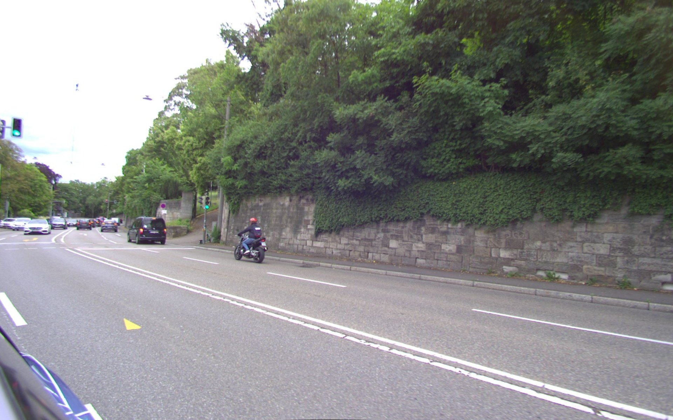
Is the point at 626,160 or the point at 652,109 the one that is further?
the point at 626,160

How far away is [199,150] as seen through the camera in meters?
31.9

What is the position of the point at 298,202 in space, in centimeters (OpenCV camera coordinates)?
(-157, -30, 1692)

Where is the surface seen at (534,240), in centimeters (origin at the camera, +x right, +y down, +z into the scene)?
(563, 86, 969)

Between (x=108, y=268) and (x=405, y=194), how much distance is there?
9.42 metres

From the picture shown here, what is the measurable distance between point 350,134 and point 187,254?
28.4 feet

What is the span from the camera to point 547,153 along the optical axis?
933 cm

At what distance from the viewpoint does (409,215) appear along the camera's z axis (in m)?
12.4

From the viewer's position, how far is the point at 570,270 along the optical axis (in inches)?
359

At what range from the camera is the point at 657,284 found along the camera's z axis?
790 centimetres

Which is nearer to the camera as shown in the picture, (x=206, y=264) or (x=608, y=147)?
(x=608, y=147)

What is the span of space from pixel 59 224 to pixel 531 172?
204 ft

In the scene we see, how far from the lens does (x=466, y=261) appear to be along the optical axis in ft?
35.7

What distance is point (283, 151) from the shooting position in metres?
16.1

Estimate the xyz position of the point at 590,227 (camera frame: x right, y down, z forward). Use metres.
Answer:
(6.59, 0.46, 8.89)

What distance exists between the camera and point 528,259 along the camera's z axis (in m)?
9.75

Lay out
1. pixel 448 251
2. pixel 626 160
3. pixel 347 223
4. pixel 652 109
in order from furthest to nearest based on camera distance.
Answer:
pixel 347 223 > pixel 448 251 > pixel 626 160 > pixel 652 109

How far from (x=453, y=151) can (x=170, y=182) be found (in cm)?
3103

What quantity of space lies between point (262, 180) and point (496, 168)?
1200 cm

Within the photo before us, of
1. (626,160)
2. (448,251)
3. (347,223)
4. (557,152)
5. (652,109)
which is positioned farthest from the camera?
(347,223)

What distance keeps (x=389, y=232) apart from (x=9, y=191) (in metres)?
64.3

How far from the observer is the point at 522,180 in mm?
9852

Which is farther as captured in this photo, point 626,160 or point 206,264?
point 206,264
